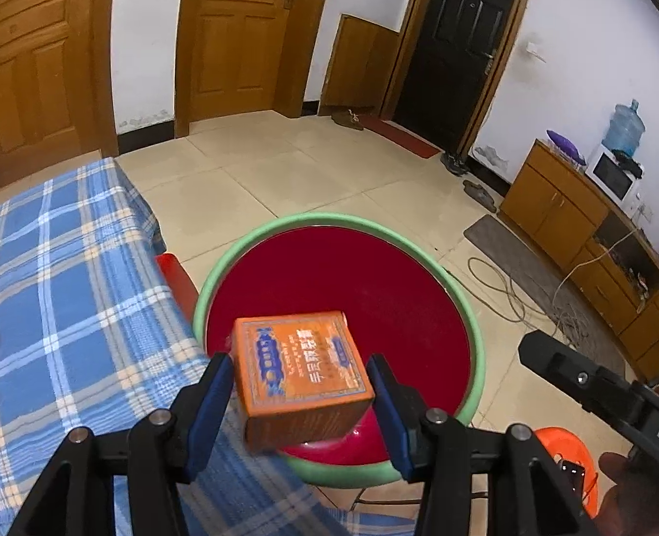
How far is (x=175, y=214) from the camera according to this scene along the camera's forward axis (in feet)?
3.40

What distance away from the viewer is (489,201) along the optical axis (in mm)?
1759

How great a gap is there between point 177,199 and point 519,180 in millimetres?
1837

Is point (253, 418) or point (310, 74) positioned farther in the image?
point (310, 74)

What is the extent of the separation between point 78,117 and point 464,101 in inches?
107.27

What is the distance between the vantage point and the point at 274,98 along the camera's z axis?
79.17 inches

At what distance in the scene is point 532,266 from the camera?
1.43 metres

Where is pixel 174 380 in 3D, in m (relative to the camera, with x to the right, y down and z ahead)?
(-0.085, 0.062, 0.140)

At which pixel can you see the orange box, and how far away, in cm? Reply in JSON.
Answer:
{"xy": [302, 374], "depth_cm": 10.1}

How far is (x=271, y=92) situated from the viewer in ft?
6.39

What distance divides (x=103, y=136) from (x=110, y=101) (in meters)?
0.21

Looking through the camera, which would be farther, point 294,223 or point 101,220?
point 294,223

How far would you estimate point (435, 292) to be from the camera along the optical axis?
0.943ft

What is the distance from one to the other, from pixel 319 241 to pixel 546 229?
1743 millimetres

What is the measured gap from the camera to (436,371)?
0.27 metres

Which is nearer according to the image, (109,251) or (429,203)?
(109,251)

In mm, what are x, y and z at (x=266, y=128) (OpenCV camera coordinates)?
(-399, -920, 1774)

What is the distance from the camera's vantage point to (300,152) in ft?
5.26
